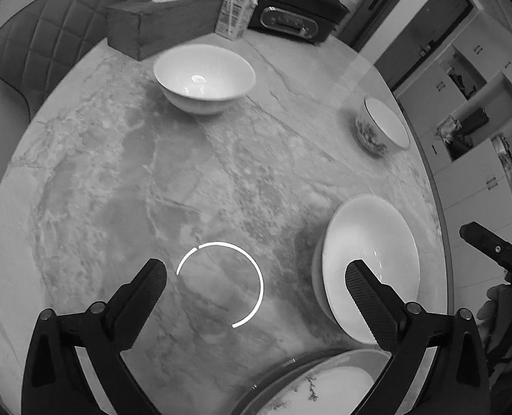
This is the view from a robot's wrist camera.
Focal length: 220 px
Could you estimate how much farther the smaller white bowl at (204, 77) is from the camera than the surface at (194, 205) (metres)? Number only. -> 0.033
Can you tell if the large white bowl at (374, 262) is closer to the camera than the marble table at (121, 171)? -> No.
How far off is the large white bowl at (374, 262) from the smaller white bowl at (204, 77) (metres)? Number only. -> 0.333
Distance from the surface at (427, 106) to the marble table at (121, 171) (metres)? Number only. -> 3.293
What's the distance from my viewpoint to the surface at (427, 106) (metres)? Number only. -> 1.993
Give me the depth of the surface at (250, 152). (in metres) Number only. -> 0.267
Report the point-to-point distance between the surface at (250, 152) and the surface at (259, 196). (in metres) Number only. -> 0.060
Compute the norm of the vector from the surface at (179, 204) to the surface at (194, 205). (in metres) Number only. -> 0.014
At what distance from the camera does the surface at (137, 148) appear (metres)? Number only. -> 0.220
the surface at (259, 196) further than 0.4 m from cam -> No.
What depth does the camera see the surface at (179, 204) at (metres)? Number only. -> 0.215
